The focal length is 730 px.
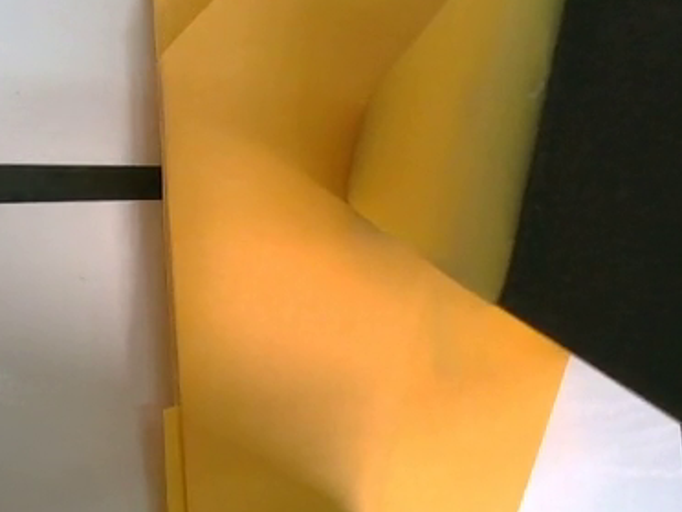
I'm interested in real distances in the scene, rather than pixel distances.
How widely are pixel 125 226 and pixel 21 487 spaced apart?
0.099 ft

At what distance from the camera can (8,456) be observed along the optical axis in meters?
0.07

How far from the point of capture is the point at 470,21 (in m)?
0.07

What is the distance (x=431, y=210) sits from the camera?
0.229 feet

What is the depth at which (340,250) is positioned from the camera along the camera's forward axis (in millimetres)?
95

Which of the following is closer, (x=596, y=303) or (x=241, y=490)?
(x=596, y=303)

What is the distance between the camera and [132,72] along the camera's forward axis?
87 mm

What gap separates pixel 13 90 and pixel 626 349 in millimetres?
65

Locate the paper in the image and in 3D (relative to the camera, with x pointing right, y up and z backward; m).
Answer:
[319, 344], at (-0.003, -0.011, -0.092)

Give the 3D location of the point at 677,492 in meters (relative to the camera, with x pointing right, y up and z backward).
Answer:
(0.087, -0.061, -0.181)

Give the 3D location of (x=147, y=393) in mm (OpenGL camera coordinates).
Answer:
(-22, -16, -83)

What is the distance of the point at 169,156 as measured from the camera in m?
0.08

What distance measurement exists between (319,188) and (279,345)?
0.069ft

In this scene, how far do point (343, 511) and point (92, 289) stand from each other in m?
0.04

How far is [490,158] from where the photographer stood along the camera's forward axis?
6.2 cm

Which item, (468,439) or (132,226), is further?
(468,439)

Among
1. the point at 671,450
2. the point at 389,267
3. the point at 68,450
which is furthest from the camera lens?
the point at 671,450

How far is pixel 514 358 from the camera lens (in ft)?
0.40
